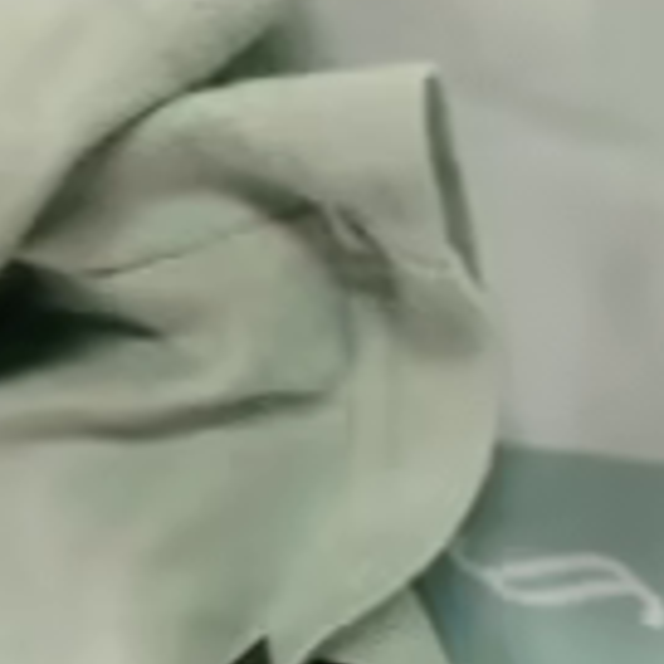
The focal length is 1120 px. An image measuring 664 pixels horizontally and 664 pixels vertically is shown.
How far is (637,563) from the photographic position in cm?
15.2

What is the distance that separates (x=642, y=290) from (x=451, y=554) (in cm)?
4.8

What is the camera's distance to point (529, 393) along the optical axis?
0.508 ft

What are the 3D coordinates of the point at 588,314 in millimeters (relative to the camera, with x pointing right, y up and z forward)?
(33, 2, 149)

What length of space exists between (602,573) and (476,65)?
0.07m

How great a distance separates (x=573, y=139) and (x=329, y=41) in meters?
0.04

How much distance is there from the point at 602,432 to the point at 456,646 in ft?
0.13

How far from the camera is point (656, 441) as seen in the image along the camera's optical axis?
0.15 m

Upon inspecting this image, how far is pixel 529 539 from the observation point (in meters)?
0.16

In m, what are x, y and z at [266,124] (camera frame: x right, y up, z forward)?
(-0.008, 0.026, 0.144)

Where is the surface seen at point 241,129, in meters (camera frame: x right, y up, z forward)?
(-0.012, 0.026, 0.145)

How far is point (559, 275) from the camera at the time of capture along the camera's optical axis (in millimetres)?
149

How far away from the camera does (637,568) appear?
0.15 m

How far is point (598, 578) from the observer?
0.508 ft

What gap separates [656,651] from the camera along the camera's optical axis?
15.3 centimetres

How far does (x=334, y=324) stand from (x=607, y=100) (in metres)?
0.05

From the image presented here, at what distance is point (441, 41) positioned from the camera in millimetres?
150
